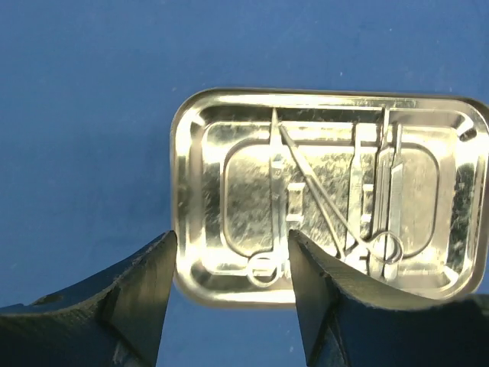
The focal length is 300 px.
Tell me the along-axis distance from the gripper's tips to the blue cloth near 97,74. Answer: around 12.5 cm
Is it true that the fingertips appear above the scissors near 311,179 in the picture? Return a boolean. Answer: false
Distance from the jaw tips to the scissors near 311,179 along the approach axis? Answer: around 7.6 cm
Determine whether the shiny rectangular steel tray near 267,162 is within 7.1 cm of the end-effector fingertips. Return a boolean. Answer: false
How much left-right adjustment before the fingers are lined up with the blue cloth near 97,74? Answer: left by 10.3 cm
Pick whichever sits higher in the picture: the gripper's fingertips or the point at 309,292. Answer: the gripper's fingertips
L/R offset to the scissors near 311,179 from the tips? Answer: right by 5.7 cm
